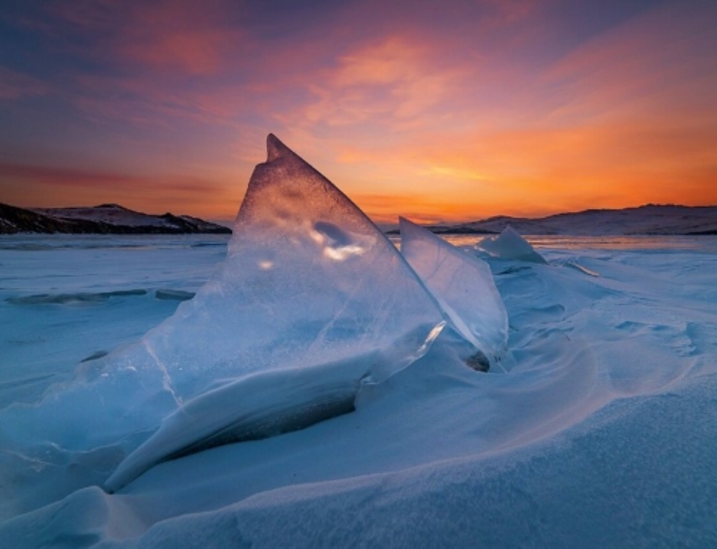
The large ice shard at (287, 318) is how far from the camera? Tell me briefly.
Estimated at 4.8 feet.
